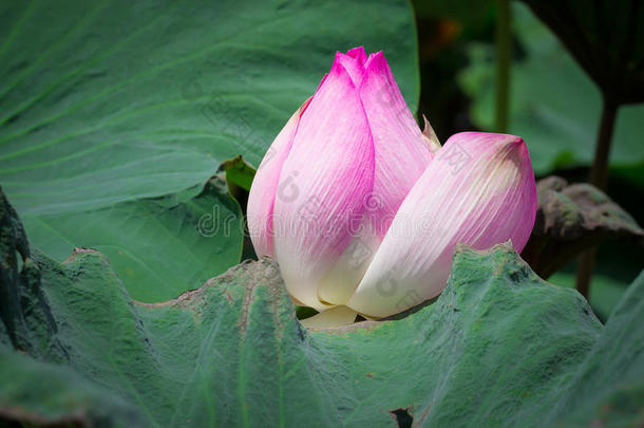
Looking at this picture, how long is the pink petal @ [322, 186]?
10.0 centimetres.

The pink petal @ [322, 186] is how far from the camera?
41.9 centimetres.

